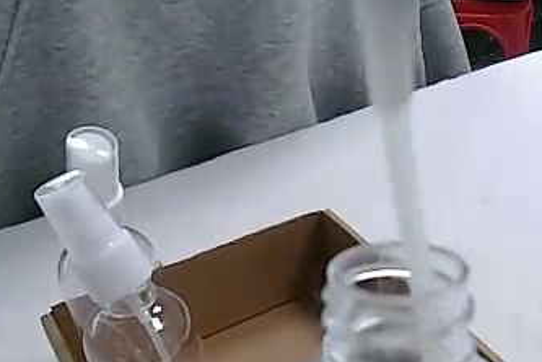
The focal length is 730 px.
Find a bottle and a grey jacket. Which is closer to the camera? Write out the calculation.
Bottle: at (139, 339), depth ≈ 27.3 cm
Grey jacket: at (17, 18), depth ≈ 43.3 cm
Comparison: 27.3 < 43.3
Closer: bottle
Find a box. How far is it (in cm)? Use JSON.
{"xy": [251, 291], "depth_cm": 39.8}
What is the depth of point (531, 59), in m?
0.667
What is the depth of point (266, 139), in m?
0.572
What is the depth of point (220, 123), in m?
0.547
